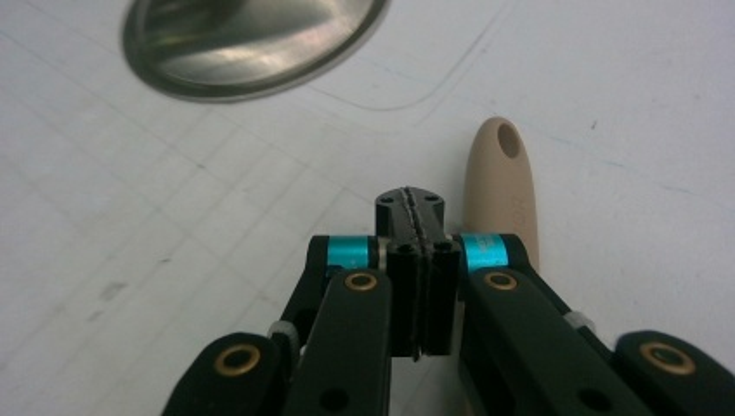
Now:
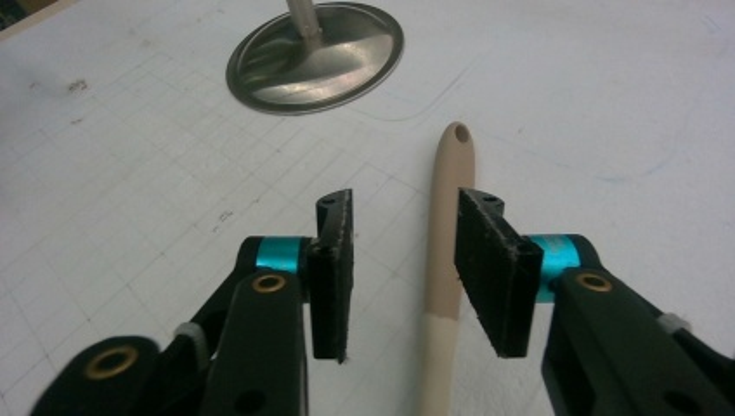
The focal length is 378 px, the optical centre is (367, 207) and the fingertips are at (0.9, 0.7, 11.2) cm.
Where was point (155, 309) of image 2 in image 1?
out of view
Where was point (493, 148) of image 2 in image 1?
[551, 155]
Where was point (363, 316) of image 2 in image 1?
out of view
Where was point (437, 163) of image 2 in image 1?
[471, 187]
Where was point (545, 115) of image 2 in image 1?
[630, 96]
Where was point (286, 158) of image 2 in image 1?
[215, 180]
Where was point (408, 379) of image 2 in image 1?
out of view
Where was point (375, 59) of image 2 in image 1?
[350, 6]
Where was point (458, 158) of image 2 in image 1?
[506, 181]
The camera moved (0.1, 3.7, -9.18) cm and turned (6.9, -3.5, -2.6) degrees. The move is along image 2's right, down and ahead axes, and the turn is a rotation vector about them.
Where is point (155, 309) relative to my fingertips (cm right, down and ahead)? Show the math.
Match in image 1: out of view, so can't triangulate
Estimated depth: about 19.9 cm
Right of the camera = (x - centre x) * depth / focal length = (155 - 367) * 19.9 / 378 = -11.2 cm
Down from the camera = (y - centre y) * depth / focal length = (309 - 207) * 19.9 / 378 = 5.4 cm
Offset = (right, down, depth) - fingertips = (-11.2, 5.4, 19.9) - (0.9, 0.7, 11.2) = (-12.1, 4.7, 8.7) cm
Is that point where the fingertips would close? no
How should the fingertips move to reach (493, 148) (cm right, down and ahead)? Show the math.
Match in image 1: (551, 155)
Lens distortion: small
Corrected for the turn = (551, 155) rotated by (-6.9, 3.5, 2.6) degrees = (580, 209)
Parallax in x = 580 - 493 = 87 px
Pixels from centre = 580 - 367 = 213 px
Depth = (focal length * move right - pixels from centre * move ahead) / parallax = (378 * 0.1 - 213 * (-9.18)) / 87 = (37.8 - (-1955.34)) / 87 = 1993.14 / 87 = 22.9 cm
Right of the camera = (x - centre x) * depth / focal length = (493 - 367) * 22.9 / 378 = 7.6 cm
Down from the camera = (y - centre y) * depth / focal length = (148 - 207) * 22.9 / 378 = -3.6 cm
Offset = (right, down, depth) - fingertips = (7.6, -3.6, 22.9) - (0.9, 0.7, 11.2) = (6.7, -4.3, 11.7) cm
Is that point where the fingertips would close? no
